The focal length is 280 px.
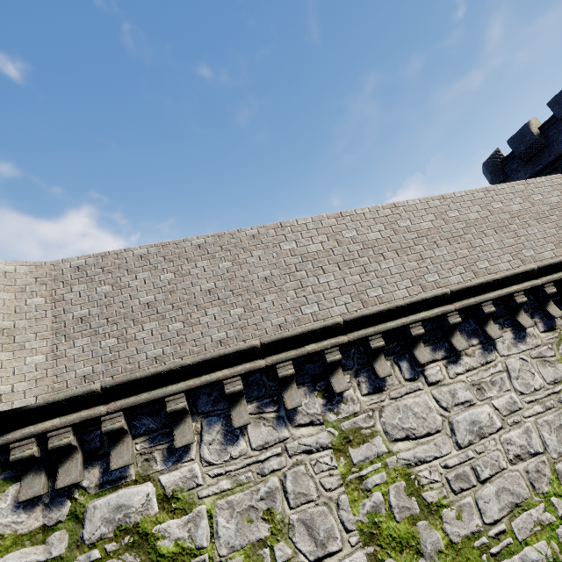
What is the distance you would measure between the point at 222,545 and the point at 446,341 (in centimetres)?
586

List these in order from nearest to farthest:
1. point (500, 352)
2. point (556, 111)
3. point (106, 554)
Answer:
point (106, 554), point (500, 352), point (556, 111)

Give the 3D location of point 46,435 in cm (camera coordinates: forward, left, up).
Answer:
(466, 388, -257)

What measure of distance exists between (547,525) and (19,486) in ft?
30.2

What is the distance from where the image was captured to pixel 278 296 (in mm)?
5707

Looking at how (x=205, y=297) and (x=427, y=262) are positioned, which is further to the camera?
(x=427, y=262)

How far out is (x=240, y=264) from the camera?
584 centimetres

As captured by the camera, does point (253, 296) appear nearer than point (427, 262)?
Yes

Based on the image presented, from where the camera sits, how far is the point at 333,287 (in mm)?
5965

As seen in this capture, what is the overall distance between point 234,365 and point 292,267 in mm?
2307

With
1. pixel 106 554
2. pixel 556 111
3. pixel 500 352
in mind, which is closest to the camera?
pixel 106 554

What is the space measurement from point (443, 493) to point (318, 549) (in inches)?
99.7

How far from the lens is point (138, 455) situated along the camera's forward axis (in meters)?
4.78

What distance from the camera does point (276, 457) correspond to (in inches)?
200

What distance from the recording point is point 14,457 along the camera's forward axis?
4238 mm

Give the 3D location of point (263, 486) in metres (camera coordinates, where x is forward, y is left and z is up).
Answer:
(4.89, 0.30, -3.57)

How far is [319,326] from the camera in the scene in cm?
554

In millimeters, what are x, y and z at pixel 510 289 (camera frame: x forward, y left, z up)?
(6734, -5503, -200)

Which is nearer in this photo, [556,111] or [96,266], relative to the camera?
[96,266]

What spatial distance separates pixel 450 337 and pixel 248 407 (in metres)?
4.69

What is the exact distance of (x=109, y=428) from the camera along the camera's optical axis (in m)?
4.55

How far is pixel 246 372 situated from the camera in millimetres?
5172

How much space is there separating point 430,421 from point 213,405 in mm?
4362
